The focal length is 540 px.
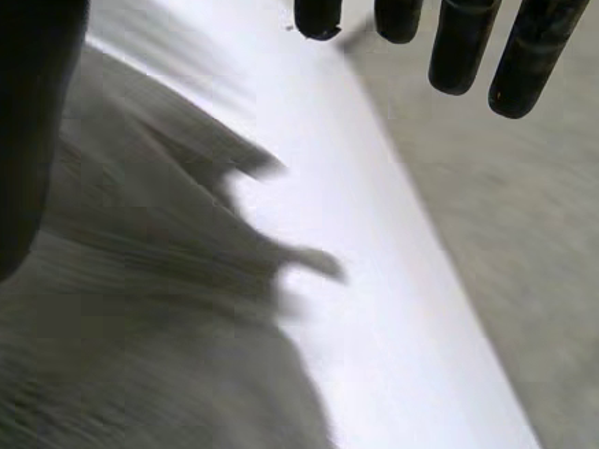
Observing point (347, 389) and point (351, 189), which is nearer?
point (347, 389)

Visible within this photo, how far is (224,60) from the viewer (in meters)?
0.500

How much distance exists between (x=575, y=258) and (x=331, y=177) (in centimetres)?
29.9

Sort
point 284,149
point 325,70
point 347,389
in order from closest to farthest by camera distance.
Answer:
point 347,389 < point 284,149 < point 325,70

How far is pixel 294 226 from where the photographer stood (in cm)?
42.1

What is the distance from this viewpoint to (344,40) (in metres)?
0.891

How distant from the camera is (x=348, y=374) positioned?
0.360m

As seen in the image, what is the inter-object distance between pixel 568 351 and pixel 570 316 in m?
0.037

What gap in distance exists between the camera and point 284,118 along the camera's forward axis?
535mm

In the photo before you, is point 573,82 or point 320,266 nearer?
point 320,266

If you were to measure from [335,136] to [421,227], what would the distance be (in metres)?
0.166

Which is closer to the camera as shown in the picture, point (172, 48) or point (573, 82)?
point (172, 48)

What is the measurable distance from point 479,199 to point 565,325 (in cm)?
18.6

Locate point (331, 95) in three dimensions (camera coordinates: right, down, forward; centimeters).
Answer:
(4.1, -16.9, 70.7)

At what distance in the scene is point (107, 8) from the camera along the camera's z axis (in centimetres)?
38.9

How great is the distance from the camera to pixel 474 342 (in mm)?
600

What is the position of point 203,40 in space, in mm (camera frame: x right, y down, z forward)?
(-87, -168, 490)

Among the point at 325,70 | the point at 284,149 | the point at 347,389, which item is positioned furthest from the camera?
the point at 325,70

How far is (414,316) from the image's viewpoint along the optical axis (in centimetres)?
50.7

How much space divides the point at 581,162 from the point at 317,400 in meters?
0.478

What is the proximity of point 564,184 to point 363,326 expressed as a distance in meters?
0.364

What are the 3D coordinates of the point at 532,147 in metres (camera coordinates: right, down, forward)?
(0.288, -0.096, 0.669)

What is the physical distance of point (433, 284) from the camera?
0.602 m
